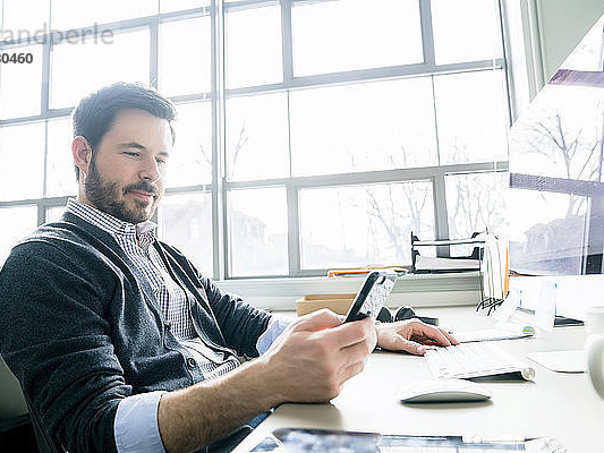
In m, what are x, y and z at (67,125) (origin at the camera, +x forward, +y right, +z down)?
(3.14, -1.57, -0.68)

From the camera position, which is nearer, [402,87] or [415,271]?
[415,271]

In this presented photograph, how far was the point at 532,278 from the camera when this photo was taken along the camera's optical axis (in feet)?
4.04

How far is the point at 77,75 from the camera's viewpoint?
10.6 ft

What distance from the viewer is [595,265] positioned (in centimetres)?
82

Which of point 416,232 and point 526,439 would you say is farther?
point 416,232

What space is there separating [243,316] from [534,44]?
188 cm

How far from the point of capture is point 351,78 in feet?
9.10

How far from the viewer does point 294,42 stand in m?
2.90

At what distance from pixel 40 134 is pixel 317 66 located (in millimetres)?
1939

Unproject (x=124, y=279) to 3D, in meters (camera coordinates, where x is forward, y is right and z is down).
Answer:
(0.96, -0.36, 0.11)

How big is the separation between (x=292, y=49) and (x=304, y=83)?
0.25 m

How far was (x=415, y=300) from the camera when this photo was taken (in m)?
2.31

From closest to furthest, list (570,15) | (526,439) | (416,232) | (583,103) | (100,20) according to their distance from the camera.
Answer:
(526,439) → (583,103) → (570,15) → (416,232) → (100,20)

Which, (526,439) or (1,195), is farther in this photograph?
(1,195)

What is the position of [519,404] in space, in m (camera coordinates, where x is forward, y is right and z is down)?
(0.60, 0.27, 0.22)

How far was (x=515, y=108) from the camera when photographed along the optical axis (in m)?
2.54

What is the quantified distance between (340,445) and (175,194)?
102 inches

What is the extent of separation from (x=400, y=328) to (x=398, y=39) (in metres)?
2.16

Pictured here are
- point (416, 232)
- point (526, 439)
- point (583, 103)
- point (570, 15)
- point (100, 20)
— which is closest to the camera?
point (526, 439)

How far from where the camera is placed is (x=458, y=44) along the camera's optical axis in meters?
2.71

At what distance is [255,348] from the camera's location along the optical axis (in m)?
1.33

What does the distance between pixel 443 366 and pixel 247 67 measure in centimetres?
249
